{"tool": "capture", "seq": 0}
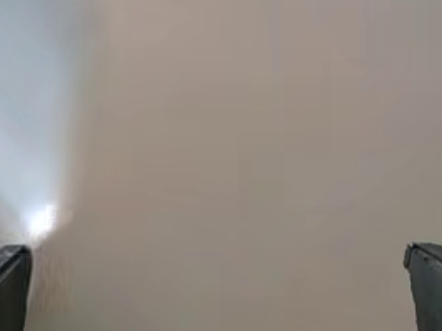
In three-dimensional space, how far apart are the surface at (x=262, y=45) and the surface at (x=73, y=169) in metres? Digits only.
0.084
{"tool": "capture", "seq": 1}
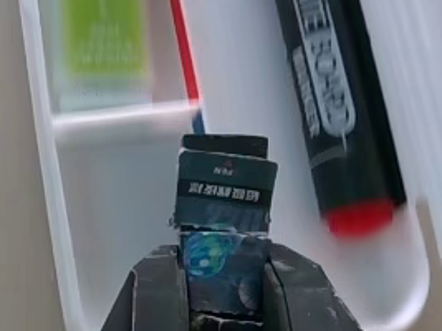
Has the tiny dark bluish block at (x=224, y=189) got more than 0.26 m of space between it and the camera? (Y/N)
N.
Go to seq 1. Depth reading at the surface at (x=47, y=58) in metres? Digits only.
0.163
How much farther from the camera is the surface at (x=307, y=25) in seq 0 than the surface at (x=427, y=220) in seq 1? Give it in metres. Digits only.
0.084
